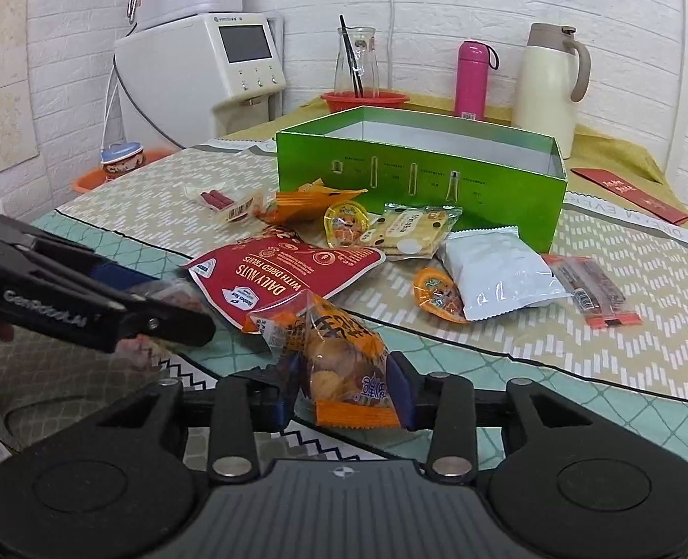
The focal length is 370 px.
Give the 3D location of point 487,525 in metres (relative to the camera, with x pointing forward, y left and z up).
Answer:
(0.041, -0.020, -0.034)

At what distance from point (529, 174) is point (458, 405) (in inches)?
9.69

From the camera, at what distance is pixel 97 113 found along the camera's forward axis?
0.876 metres

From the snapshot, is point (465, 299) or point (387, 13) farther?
point (387, 13)

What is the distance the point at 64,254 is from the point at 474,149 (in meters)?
0.471

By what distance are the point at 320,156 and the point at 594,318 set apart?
0.275 meters

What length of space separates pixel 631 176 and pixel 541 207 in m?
0.506

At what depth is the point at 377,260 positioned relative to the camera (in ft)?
0.825

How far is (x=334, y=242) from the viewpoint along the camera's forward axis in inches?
11.41

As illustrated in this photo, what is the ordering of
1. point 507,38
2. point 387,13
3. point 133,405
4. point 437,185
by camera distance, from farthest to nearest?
point 387,13 > point 507,38 > point 437,185 > point 133,405

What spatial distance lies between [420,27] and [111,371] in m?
0.838

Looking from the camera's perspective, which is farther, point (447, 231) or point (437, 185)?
point (437, 185)

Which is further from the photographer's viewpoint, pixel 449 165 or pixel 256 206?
pixel 256 206

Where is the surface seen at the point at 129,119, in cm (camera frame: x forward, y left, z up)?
(87.2, 61.5, 45.2)

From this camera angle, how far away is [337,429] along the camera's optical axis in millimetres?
163

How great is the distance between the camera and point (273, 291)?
0.734 ft

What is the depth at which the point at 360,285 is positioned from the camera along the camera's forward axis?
0.256m

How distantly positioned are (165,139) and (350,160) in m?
0.740

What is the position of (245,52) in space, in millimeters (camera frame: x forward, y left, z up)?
(731, 227, 523)

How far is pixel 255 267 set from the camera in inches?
9.48

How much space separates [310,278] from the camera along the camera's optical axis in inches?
9.09

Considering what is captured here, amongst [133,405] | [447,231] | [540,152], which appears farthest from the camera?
[540,152]

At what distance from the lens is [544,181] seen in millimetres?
257
